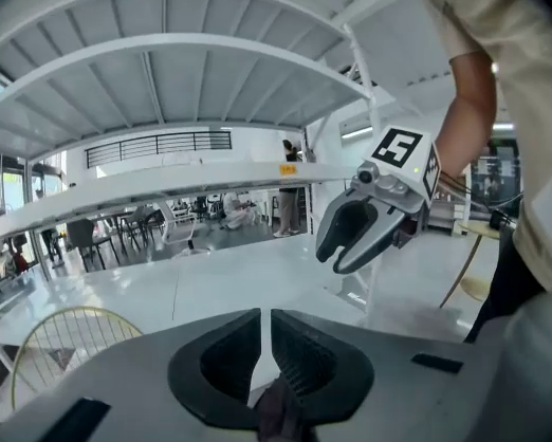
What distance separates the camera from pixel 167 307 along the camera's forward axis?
0.410m

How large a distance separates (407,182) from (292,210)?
258.0 cm

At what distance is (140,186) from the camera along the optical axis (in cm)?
27.3

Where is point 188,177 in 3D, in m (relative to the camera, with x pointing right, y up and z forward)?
(-0.194, 0.102, 0.325)

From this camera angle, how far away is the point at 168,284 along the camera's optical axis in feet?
1.780

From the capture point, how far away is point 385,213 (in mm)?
173

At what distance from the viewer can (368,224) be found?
0.588ft

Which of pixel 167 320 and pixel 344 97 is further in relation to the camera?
pixel 344 97

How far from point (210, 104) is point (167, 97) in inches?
8.67

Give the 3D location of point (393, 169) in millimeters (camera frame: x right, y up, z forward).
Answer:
(140, 63, 166)

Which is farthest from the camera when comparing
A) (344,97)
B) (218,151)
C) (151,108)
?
(218,151)

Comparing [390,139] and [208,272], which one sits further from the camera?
[208,272]

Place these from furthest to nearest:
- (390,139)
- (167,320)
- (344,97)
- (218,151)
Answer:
(218,151) > (344,97) > (167,320) > (390,139)

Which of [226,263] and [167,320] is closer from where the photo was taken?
[167,320]

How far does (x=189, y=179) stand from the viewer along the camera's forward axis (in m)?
0.326

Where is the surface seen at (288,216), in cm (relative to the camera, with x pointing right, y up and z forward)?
(20.5, 8.1, 267.9)

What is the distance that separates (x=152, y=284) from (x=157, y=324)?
10.47 inches

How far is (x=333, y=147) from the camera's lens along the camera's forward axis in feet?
3.825

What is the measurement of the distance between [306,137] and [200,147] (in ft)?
20.384

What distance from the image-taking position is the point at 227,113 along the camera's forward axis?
0.809m

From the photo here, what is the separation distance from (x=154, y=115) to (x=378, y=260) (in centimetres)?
144.0

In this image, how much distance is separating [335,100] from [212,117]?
0.710 metres

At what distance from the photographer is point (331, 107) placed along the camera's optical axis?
2.738ft
